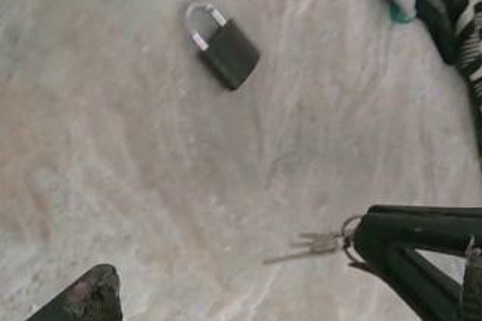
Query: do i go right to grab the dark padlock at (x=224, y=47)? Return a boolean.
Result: False
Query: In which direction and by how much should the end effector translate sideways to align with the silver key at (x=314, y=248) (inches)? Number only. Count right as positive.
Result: +0.7
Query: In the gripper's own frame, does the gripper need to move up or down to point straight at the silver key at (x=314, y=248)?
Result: down
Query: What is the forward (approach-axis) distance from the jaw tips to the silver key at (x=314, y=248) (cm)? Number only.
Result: 19.9
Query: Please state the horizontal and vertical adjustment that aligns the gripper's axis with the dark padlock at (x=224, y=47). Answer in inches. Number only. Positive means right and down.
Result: [-1.3, +2.1]
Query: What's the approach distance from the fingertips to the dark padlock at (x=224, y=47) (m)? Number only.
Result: 0.227
